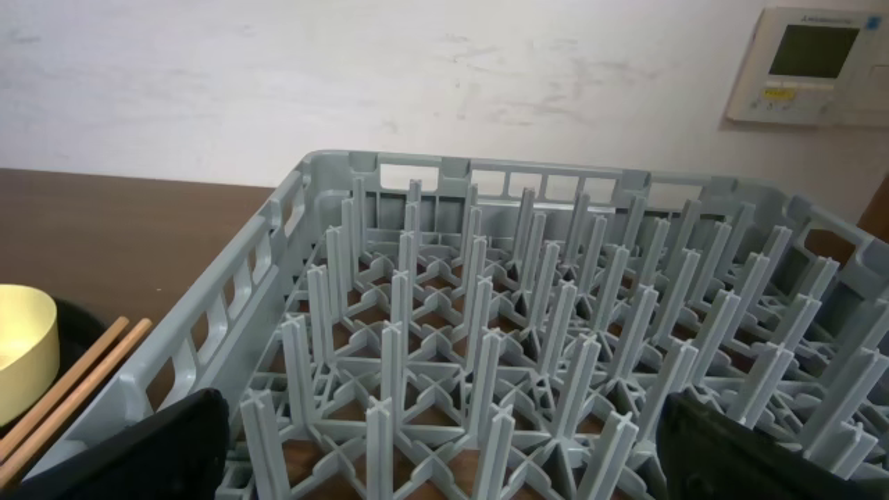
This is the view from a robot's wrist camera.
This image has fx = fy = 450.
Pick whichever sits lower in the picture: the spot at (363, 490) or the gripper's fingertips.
The spot at (363, 490) is lower in the picture.
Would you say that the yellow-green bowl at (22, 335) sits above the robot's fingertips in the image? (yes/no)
Yes.
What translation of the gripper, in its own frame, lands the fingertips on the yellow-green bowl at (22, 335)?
It's 299 millimeters left, 118 millimeters down and 190 millimeters forward in the gripper's frame.
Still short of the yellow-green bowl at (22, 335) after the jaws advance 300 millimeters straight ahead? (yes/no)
No.
